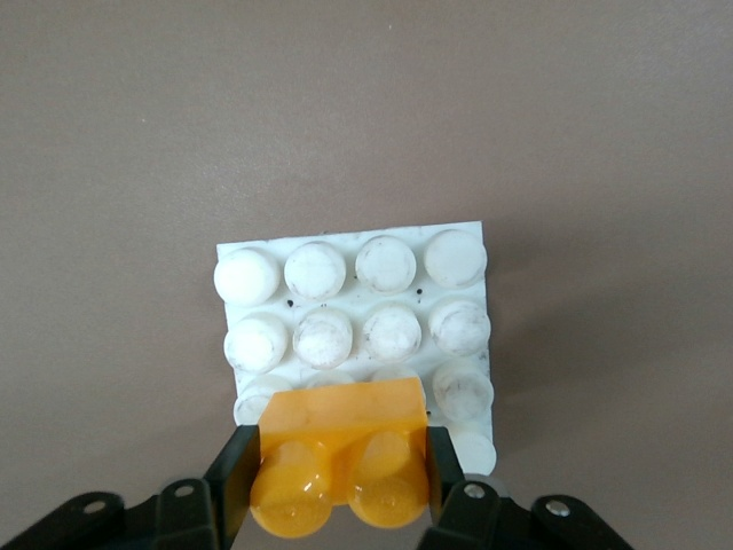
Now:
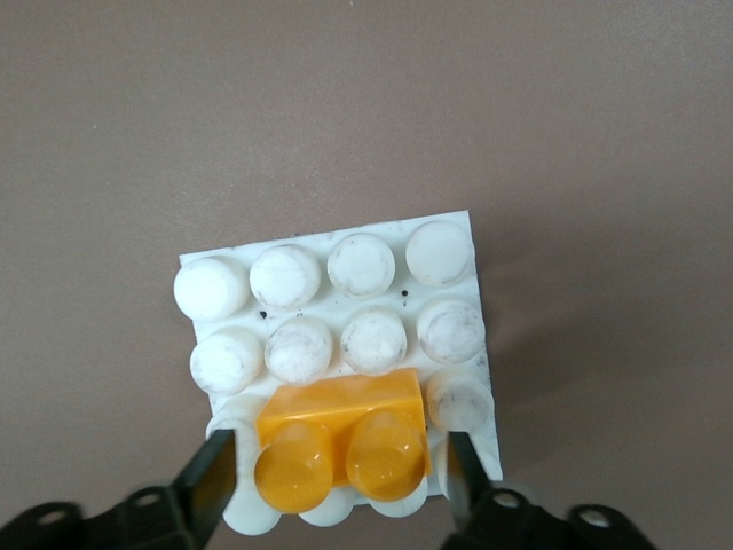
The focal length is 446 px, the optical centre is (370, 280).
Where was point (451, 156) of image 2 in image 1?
[470, 171]
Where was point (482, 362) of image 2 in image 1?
[484, 357]
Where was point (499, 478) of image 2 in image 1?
[490, 463]
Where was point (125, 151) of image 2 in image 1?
[171, 145]
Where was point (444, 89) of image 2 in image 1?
[468, 111]
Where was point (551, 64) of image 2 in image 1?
[564, 96]
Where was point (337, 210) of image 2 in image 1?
[363, 212]
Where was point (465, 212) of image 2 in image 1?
[479, 223]
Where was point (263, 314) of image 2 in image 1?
[290, 303]
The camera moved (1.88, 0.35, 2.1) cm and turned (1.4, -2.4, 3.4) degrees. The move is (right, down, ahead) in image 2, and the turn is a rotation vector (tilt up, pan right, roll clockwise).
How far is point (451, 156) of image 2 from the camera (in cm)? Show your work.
Match in image 1: (470, 171)
Lens distortion: small
With the camera's turn undone = (470, 171) rotated by (-1.4, 2.4, -3.4) degrees = (483, 175)
Parallax in x = 483 - 451 = 32 px
Pixels from centre = 483 - 370 = 113 px
Depth = (focal length * move right - pixels from centre * move ahead) / parallax = (446 * 1.88 - 113 * 2.1) / 32 = (838.48 - 237.3) / 32 = 601.18 / 32 = 18.8 cm
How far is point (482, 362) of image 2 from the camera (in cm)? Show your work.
Match in image 1: (484, 357)
Lens distortion: small
With the camera's turn undone = (484, 357) rotated by (-1.4, 2.4, -3.4) degrees = (509, 362)
Parallax in x = 509 - 482 = 27 px
Pixels from centre = 509 - 370 = 139 px
Depth = (focal length * move right - pixels from centre * move ahead) / parallax = (446 * 1.88 - 139 * 2.1) / 27 = (838.48 - 291.9) / 27 = 546.58 / 27 = 20.2 cm
